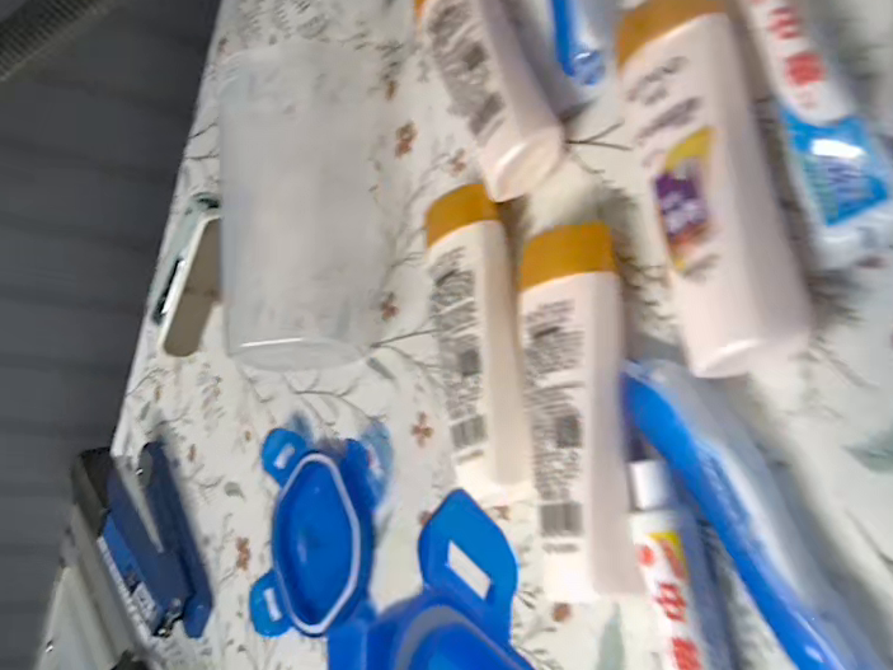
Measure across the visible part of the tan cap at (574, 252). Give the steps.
Physical span ≈ 3.3 cm
Edge pixels: (520, 263), (611, 245)
Apparent span = sqrt((611 - 520)^2 + (263 - 245)^2) = 93 px
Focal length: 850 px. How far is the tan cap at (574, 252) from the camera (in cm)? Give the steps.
Distance from the camera = focal length * physical span / apparent span = 850 * 3.3 / 93 = 30.2 cm
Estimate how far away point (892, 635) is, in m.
0.222
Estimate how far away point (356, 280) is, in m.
0.431
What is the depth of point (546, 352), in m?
0.300
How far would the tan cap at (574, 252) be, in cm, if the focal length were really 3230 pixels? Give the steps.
Distance from the camera = focal length * physical span / apparent span = 3230 * 3.3 / 93 = 114.6 cm
